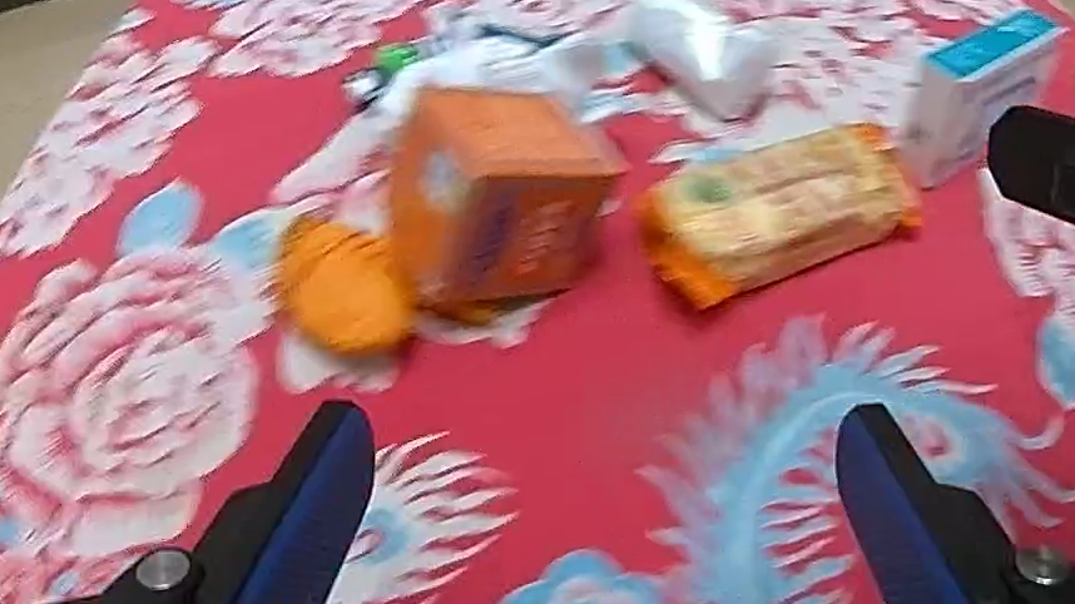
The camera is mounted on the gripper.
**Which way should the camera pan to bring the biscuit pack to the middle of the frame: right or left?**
right

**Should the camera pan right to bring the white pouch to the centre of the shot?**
yes

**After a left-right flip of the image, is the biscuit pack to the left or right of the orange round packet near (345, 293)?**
left

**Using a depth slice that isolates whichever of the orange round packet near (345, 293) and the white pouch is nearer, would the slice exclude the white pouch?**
yes

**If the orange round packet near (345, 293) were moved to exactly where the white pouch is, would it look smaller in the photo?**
yes

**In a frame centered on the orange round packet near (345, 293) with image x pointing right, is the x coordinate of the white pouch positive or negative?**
positive

